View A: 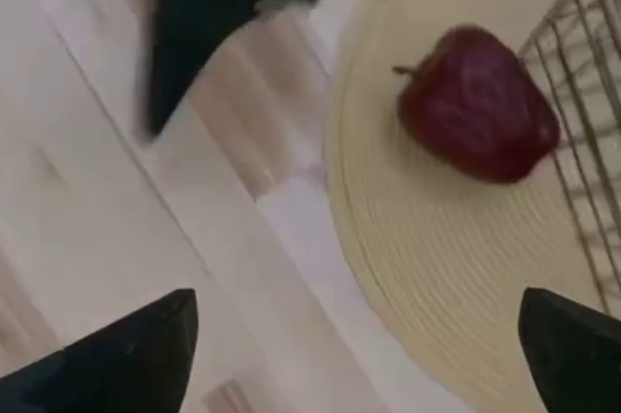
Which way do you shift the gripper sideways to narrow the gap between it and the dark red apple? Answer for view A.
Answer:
Right
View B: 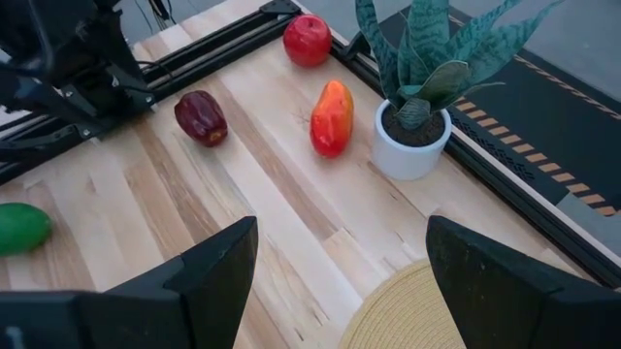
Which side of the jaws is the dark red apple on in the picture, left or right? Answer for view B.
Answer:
Left
